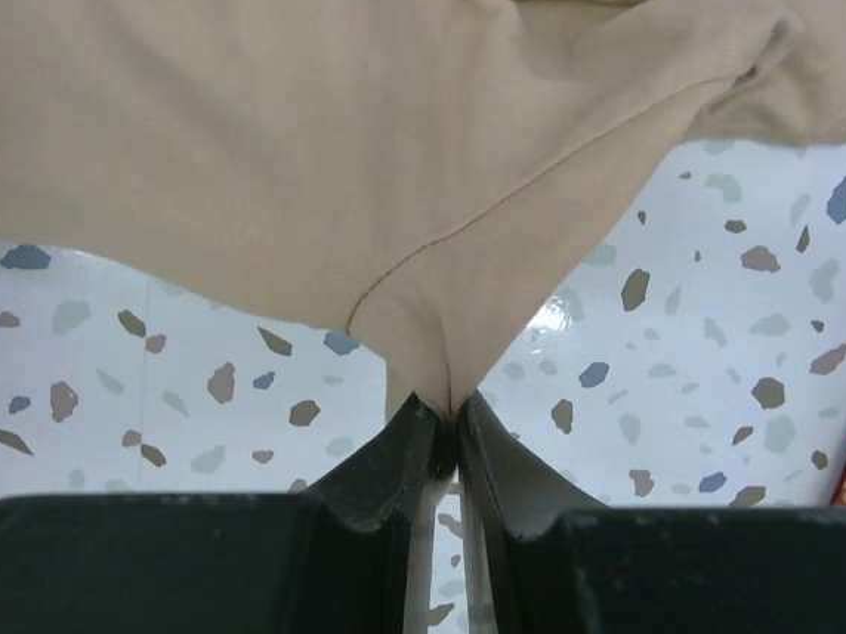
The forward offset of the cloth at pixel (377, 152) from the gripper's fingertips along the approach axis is 12.1 cm.
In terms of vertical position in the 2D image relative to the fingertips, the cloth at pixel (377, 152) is further up.
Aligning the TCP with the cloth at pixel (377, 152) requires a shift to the left.
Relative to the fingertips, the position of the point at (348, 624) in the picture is lower.
